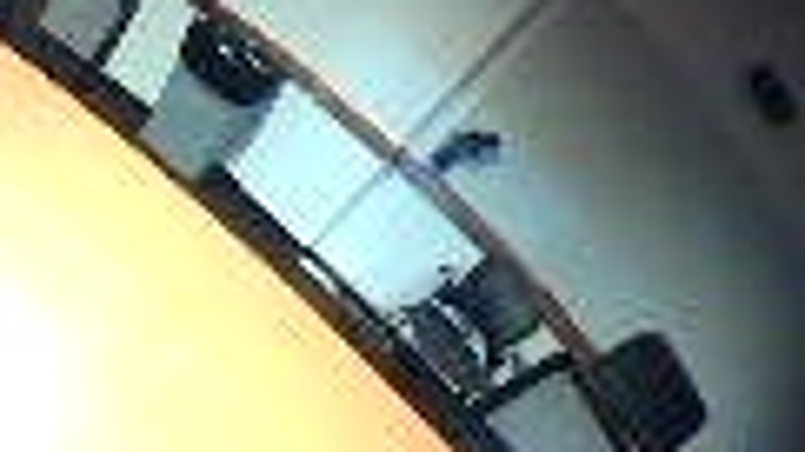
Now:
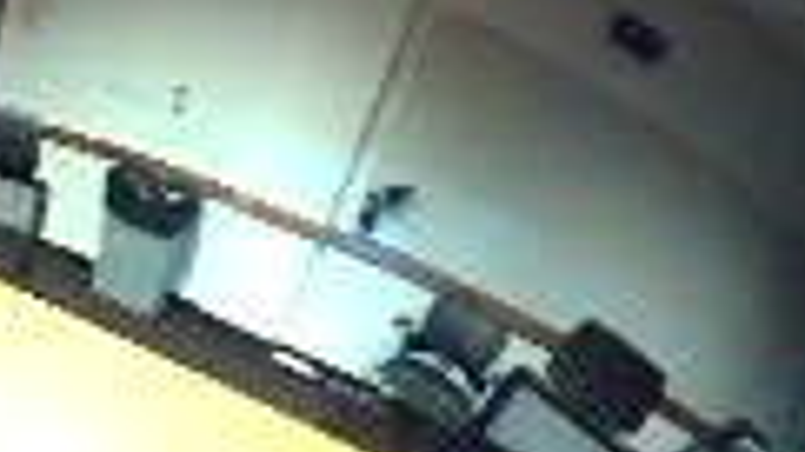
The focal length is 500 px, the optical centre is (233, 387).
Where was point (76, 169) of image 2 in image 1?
[161, 8]
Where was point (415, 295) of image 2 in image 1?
[465, 248]
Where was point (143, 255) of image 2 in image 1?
[200, 118]
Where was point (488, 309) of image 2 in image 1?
[531, 289]
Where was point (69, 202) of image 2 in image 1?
[146, 38]
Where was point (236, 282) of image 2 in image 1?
[288, 174]
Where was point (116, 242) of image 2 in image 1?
[176, 97]
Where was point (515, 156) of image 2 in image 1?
[611, 153]
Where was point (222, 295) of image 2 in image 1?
[271, 183]
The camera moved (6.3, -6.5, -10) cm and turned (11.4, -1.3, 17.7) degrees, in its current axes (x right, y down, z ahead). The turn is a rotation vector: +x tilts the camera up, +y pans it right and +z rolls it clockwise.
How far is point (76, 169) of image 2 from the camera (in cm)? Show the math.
In image 1: (161, 8)
Lens distortion: too large to triangulate
Depth by eye ≈ 294.0 cm
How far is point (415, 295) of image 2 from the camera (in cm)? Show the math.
In image 1: (465, 248)
Lens distortion: too large to triangulate
Depth by eye ≈ 267.3 cm
